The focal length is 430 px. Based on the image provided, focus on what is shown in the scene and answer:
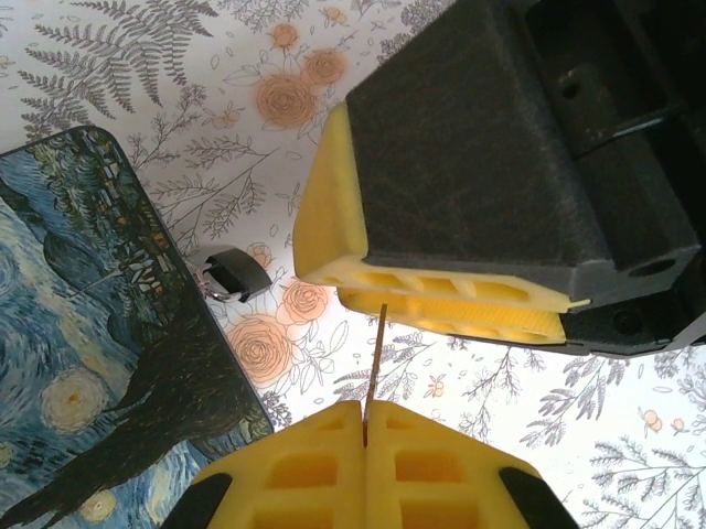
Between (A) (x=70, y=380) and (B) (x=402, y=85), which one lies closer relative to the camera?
(B) (x=402, y=85)

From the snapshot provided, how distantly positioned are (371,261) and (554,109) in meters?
0.04

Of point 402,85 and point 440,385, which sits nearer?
point 402,85

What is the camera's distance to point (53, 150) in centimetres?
19.1

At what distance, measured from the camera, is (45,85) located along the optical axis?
10.93 inches

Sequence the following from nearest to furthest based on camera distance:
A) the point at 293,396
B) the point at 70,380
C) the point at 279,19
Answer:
the point at 70,380
the point at 293,396
the point at 279,19

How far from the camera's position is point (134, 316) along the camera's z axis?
6.97 inches

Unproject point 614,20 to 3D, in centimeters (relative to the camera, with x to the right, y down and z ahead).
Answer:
(4.3, -4.1, 7.1)

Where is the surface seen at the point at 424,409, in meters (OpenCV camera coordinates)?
(0.041, 0.087, 0.259)

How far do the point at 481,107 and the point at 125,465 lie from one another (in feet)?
0.57

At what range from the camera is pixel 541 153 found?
6.4 centimetres

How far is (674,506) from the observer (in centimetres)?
26.6

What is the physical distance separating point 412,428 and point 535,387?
0.23 metres

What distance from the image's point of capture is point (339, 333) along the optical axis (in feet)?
0.86

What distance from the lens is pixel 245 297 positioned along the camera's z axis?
0.23 metres

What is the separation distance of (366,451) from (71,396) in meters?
0.15

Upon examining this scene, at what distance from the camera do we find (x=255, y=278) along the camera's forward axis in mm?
246
